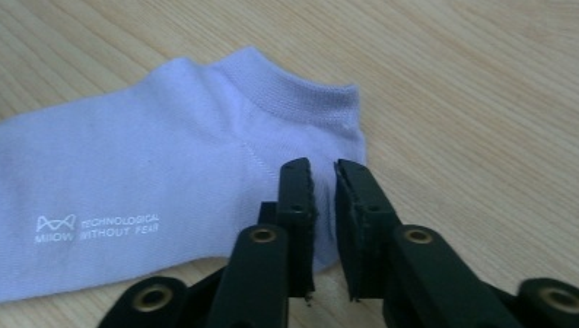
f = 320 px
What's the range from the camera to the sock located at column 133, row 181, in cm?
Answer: 12 centimeters
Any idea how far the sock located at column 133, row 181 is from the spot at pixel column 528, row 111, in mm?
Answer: 154 millimeters
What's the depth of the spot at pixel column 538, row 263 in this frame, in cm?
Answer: 10 centimeters
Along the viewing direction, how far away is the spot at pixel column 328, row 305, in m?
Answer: 0.10 meters
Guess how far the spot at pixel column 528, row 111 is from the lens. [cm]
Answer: 12 centimeters
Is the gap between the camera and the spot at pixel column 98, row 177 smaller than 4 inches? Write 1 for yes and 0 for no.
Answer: 0
